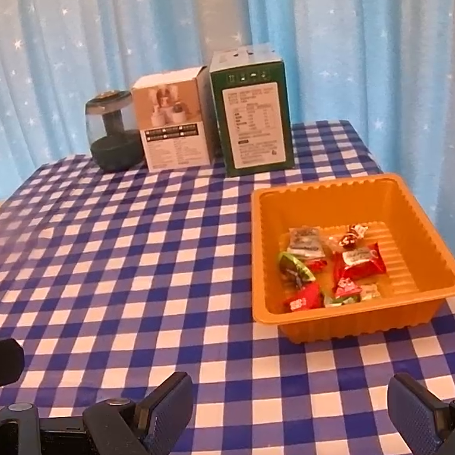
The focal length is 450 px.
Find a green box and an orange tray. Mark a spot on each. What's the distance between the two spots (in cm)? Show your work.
Green box: at (253, 116), depth ~ 73.7 cm
Orange tray: at (435, 244), depth ~ 47.8 cm
Gap in the image plane ~ 32.8 cm
Depth gap = 73.7 - 47.8 = 25.9 cm
Distance = sqrt(gap in the image plane**2 + depth gap**2) = sqrt(32.8**2 + 25.9**2) = 41.8 cm
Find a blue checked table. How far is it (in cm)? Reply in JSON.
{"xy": [114, 256], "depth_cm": 63.8}
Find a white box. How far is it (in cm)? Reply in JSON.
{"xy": [173, 125], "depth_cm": 81.2}
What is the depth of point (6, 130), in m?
1.25
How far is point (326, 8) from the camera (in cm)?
84.9
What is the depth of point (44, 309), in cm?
54.9
